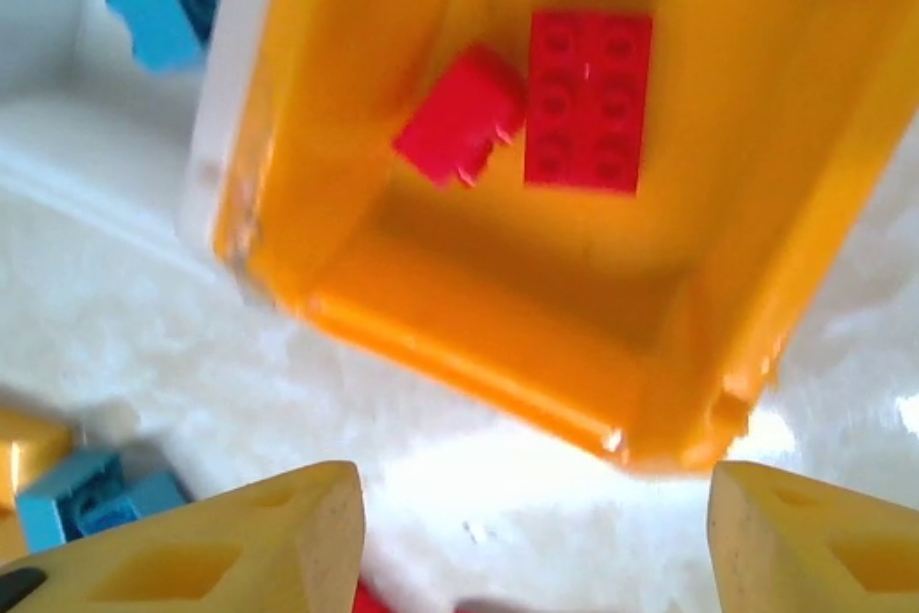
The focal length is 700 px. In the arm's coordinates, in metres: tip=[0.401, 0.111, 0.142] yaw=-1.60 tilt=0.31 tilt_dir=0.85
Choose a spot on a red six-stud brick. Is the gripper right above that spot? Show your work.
Red six-stud brick: pixel (589, 98)
Spot straight below the gripper: (632, 241)
Error right in the image ≈ -0.011 m
Error up in the image ≈ 0.045 m
Image right, in the arm's axes = (cos(yaw), sin(yaw)) = (cos(-1.60), sin(-1.60)) = (-0.029, -1.000)
Image up, in the arm's axes = (-sin(yaw), cos(yaw)) = (1.000, -0.029)
Move = error right * image right + error up * image up = -0.011 * (-0.029, -1.000) + 0.045 * (1.000, -0.029) = (0.045, 0.010) m
Target = tip + move = (0.401, 0.111) + (0.045, 0.010) = (0.446, 0.121) m
Distance to move = sqrt(0.045^2 + 0.010^2) = 0.046 m
Lined up (within 0.02 m)? 0.046 >= 0.02, so no
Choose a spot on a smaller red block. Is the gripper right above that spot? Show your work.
Smaller red block: pixel (461, 114)
Spot straight below the gripper: (632, 241)
Error right in the image ≈ -0.042 m
Error up in the image ≈ 0.041 m
Image right, in the arm's axes = (cos(yaw), sin(yaw)) = (cos(-1.60), sin(-1.60)) = (-0.029, -1.000)
Image up, in the arm's axes = (-sin(yaw), cos(yaw)) = (1.000, -0.029)
Move = error right * image right + error up * image up = -0.042 * (-0.029, -1.000) + 0.041 * (1.000, -0.029) = (0.042, 0.041) m
Target = tip + move = (0.401, 0.111) + (0.042, 0.041) = (0.443, 0.152) m
Distance to move = sqrt(0.042^2 + 0.041^2) = 0.059 m
Lined up (within 0.02 m)? 0.059 >= 0.02, so no
